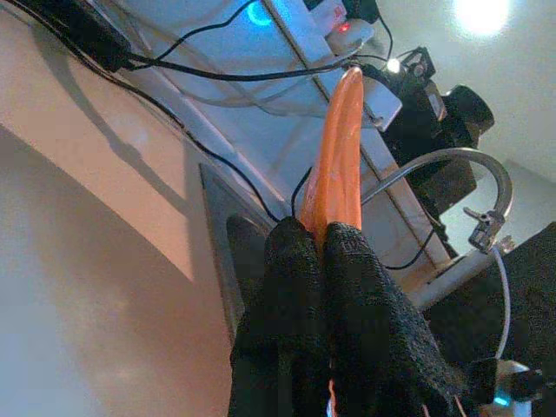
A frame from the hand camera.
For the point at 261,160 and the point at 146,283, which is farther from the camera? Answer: The point at 261,160, I'd say.
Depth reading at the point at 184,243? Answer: The camera is 299 millimetres from the point at 184,243.
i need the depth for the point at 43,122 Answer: The point at 43,122 sits about 238 millimetres away.
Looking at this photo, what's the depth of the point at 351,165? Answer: 120 millimetres.
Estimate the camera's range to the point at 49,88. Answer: Its depth is about 272 millimetres.
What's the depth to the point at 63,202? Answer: It's about 204 millimetres away.
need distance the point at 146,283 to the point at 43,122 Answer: About 133 millimetres.
